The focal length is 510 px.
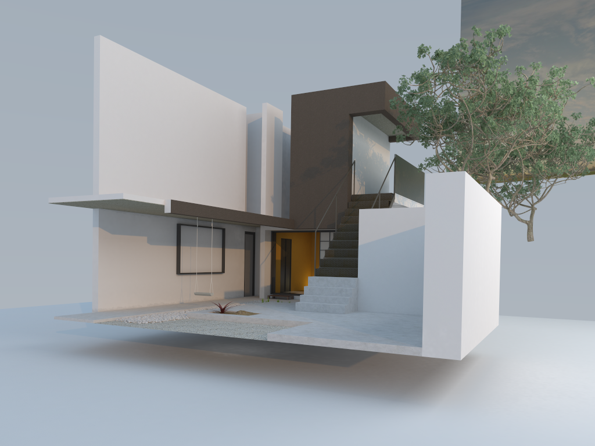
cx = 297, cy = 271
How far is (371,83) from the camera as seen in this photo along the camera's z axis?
13.3m

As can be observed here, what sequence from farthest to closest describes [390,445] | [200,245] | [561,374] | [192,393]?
[200,245] > [561,374] > [192,393] > [390,445]

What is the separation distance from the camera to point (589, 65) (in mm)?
20780

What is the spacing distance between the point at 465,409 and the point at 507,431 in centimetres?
85

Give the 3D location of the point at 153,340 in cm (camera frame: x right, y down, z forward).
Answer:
(-325, 155, 1159)

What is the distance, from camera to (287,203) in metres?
18.2

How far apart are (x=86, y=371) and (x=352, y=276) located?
5.88 metres

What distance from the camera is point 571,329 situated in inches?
577

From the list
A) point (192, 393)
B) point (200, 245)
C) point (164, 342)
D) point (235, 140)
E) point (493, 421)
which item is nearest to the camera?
point (493, 421)

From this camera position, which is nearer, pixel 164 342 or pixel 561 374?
pixel 561 374

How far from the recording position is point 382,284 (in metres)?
11.1

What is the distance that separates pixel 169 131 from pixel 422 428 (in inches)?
386

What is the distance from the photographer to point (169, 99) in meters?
12.6

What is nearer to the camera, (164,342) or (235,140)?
(164,342)

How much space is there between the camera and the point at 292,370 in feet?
28.3

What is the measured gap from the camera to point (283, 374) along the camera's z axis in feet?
27.4

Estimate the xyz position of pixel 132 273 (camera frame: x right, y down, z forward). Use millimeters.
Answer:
(-3764, 40, 11681)

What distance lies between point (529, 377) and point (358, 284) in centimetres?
407

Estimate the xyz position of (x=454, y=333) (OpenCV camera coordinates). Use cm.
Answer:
(197, 77, 645)

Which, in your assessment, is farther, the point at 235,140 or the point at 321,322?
the point at 235,140

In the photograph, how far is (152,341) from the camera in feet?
37.2

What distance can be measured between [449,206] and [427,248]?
0.59 meters

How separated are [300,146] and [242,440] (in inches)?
412
